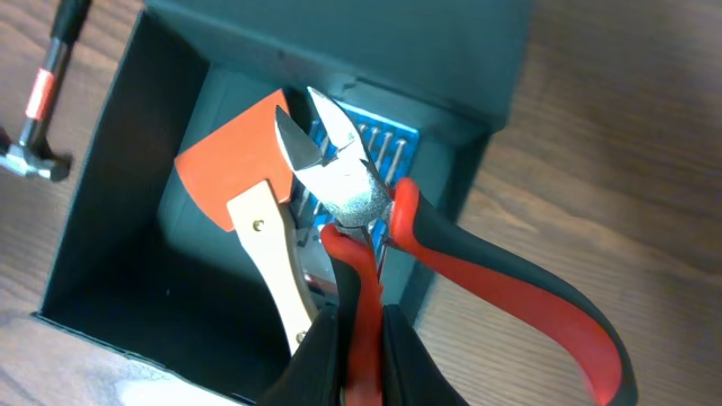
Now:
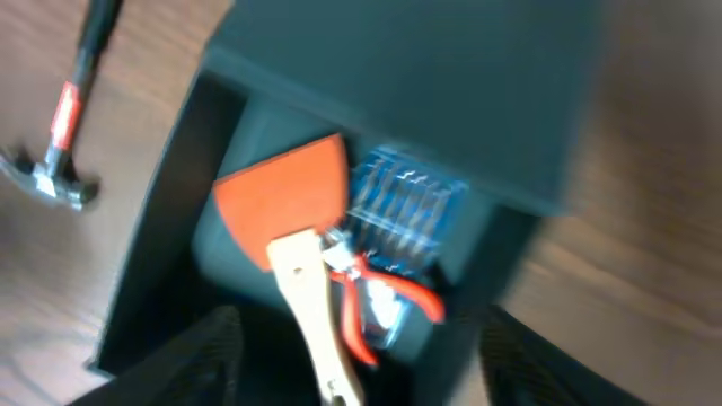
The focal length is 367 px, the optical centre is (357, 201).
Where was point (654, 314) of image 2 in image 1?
[646, 261]
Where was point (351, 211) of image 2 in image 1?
hidden
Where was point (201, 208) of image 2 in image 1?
[165, 182]
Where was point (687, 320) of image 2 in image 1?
[684, 267]
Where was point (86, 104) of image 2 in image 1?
[59, 89]
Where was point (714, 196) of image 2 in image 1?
[688, 130]
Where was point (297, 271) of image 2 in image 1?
[258, 223]
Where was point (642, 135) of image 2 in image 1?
[601, 74]
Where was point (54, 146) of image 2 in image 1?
[28, 126]
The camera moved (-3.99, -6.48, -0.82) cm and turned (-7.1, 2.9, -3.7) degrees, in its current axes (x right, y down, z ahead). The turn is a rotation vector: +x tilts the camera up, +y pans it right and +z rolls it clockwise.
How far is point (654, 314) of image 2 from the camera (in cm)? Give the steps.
In image 1: (646, 261)
Lens distortion: small
Without the rotation = (646, 261) rotated by (7.1, -2.9, 3.7) degrees = (610, 231)
Shift in y = 231 - 314 = -83 px
Pixels from centre = 231 - 201 = 30 px
Depth = (focal length * move down - pixels from centre * move ahead) / shift = (367 * (-6.48) - 30 * (-0.82)) / (-83) = (-2378.16 - (-24.6)) / (-83) = -2353.56 / (-83) = 28.4 cm
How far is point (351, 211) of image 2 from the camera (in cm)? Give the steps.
In image 1: hidden, so can't triangulate
Depth ≈ 26.6 cm
